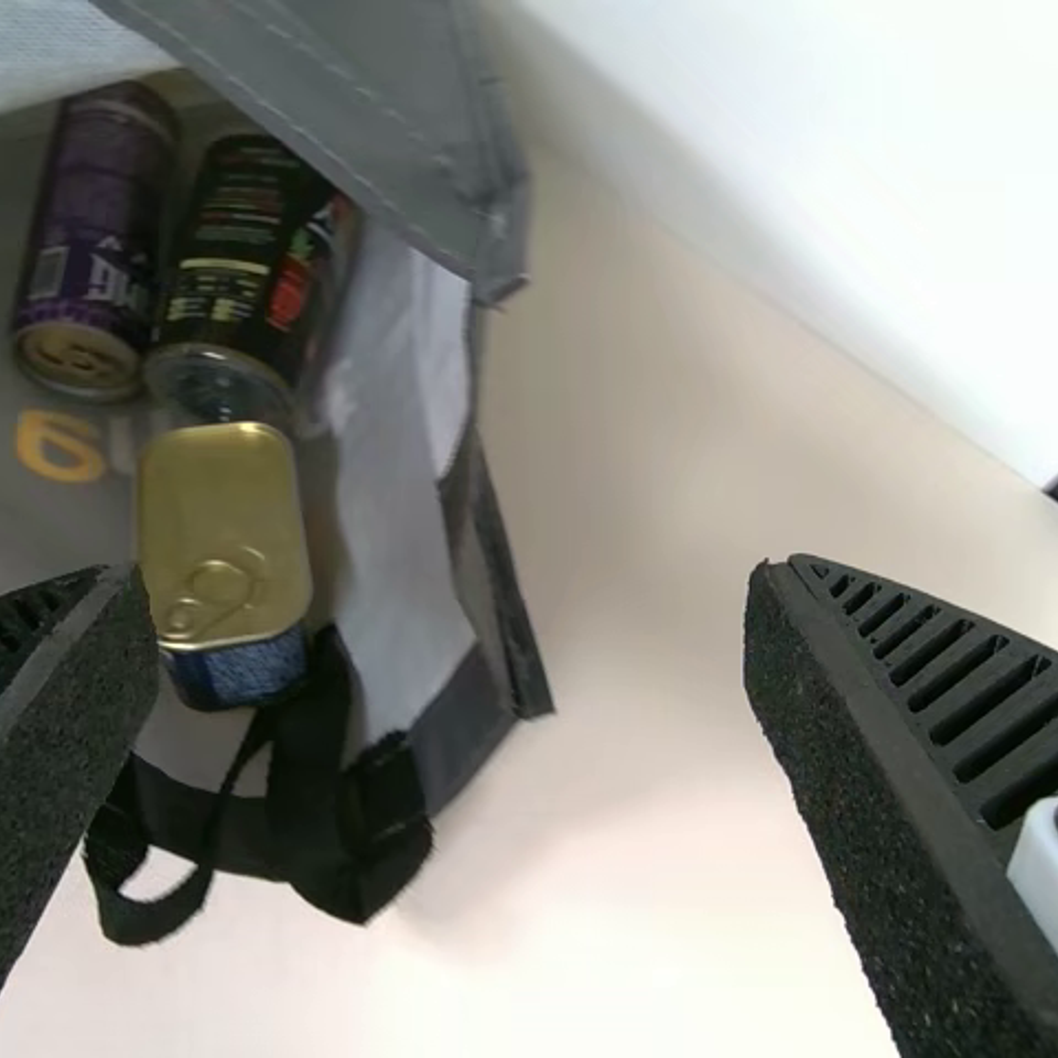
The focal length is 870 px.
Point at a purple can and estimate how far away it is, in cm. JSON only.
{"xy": [95, 245], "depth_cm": 34.0}
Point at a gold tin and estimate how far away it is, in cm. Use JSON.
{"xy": [219, 519], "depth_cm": 29.1}
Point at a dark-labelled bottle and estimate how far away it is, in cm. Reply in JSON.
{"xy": [258, 252], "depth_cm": 34.0}
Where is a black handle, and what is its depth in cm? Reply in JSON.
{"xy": [316, 818], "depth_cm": 27.0}
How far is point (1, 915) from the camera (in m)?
0.08
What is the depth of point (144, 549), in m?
0.29
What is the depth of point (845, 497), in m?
0.38
